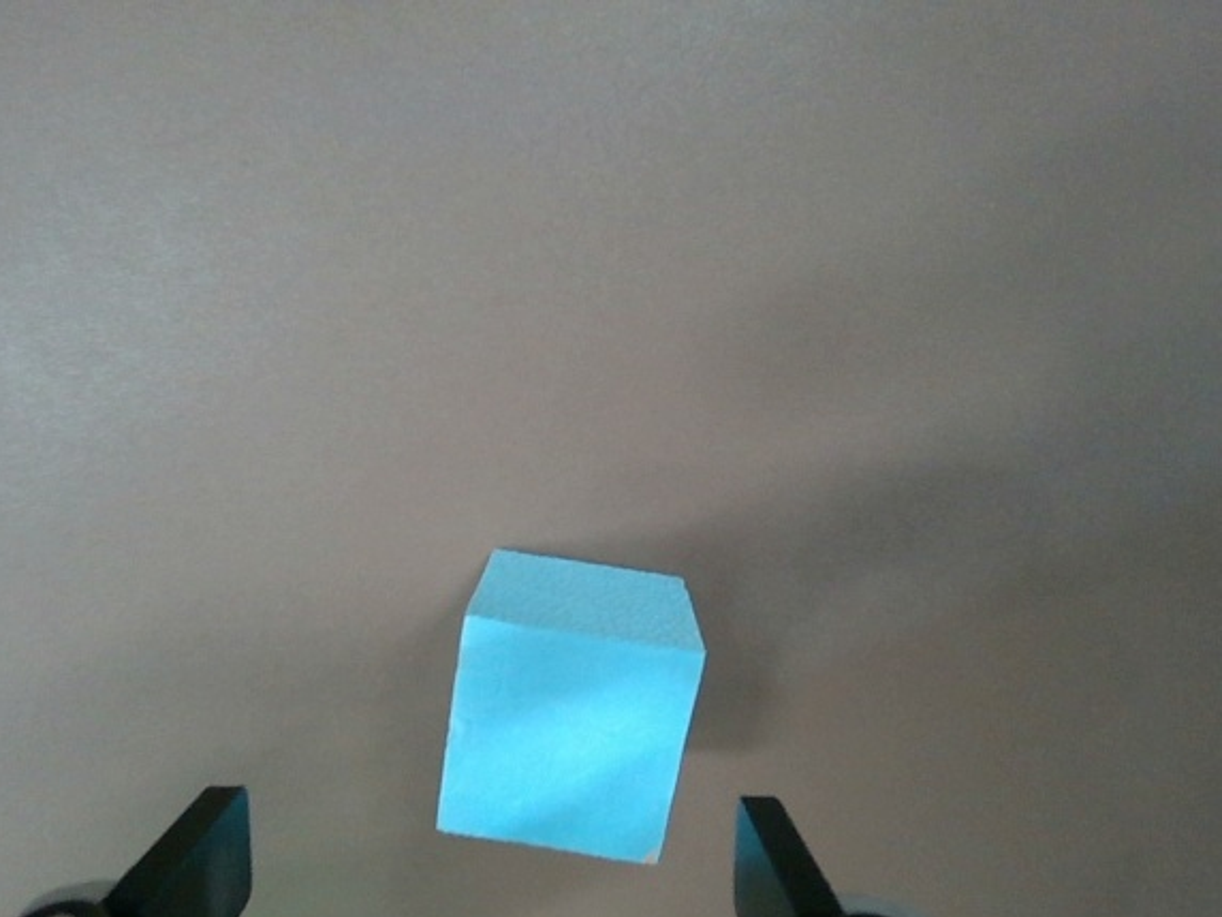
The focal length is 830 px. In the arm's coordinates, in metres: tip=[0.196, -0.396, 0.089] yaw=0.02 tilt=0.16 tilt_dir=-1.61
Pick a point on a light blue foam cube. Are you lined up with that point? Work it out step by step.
Light blue foam cube: at (577, 653)
Going straight down, the gripper lands at: (504, 735)
Error right in the picture ≈ 0.017 m
Error up in the picture ≈ 0.022 m
Picture right, in the arm's axes = (cos(yaw), sin(yaw)) = (cos(0.02), sin(0.02)) = (1.000, 0.020)
Picture up, in the arm's axes = (-sin(yaw), cos(yaw)) = (-0.020, 1.000)
Move = error right · picture right + error up · picture up = 0.017 · (1.000, 0.020) + 0.022 · (-0.020, 1.000) = (0.017, 0.022) m
Goal = tip + move = (0.196, -0.396) + (0.017, 0.022) = (0.213, -0.374) m
Distance to move = √(0.017² + 0.022²) = 0.028 m
Lined up (within 0.02 m)? 0.028 ≥ 0.02, so no
